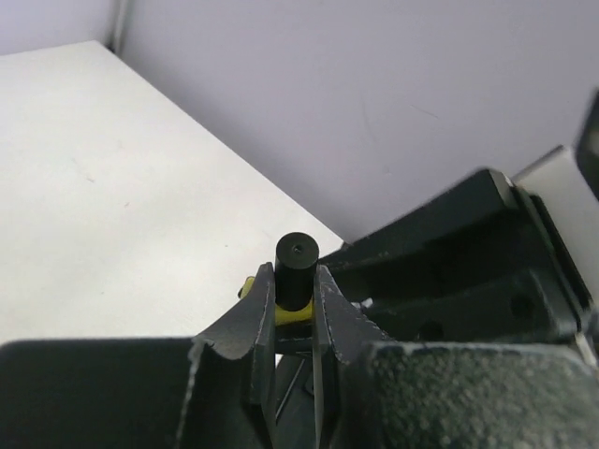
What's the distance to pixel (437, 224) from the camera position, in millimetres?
Depth: 154 mm.

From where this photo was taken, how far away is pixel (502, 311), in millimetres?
I'd estimate 128 mm.

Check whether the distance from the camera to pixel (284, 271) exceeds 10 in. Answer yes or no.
No

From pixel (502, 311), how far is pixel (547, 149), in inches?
About 24 in.

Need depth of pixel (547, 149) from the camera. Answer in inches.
It's 24 in away.

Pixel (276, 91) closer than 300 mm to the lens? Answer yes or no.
No

